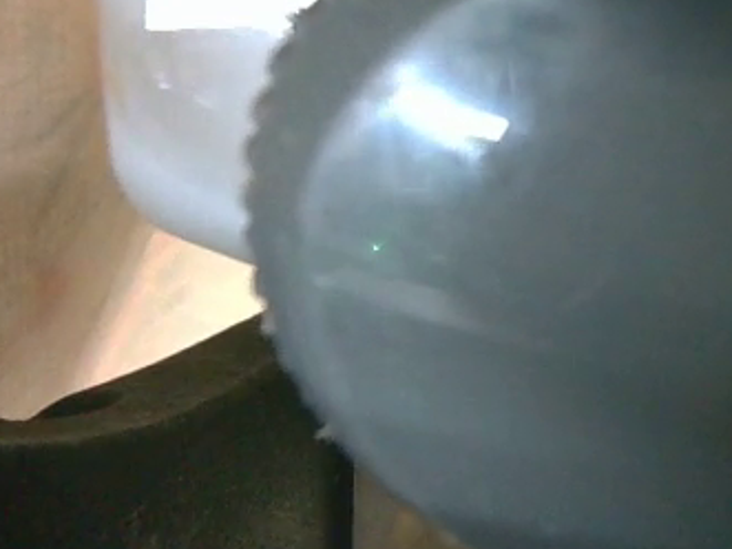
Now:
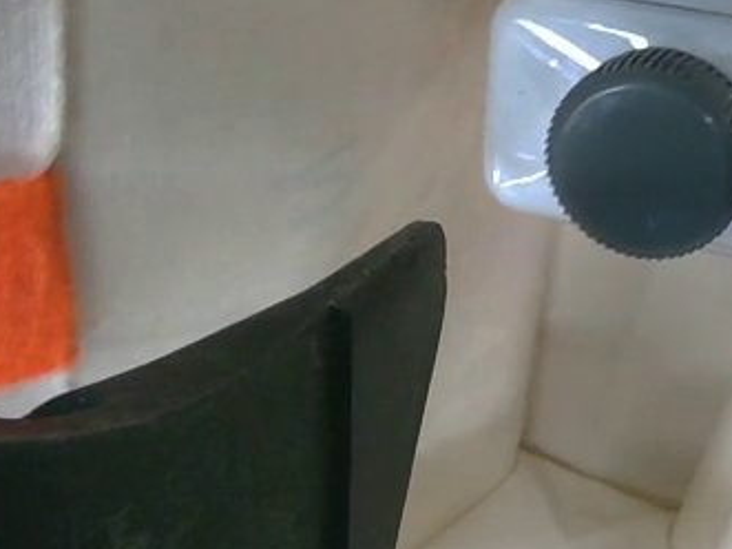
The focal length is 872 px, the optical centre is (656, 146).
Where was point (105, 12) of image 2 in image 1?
out of view
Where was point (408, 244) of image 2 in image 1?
on the gripper
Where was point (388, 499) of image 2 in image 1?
on the gripper
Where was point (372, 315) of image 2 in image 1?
on the gripper
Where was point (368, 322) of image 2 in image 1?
on the gripper
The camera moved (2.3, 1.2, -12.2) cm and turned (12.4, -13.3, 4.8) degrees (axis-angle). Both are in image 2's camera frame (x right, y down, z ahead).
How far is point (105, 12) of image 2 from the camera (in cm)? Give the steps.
Match in image 1: out of view, so can't triangulate
Estimated depth ≈ 13.3 cm
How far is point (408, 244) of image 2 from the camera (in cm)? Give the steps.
Match in image 1: it moves with the camera, so can't triangulate
Estimated depth ≈ 13.0 cm
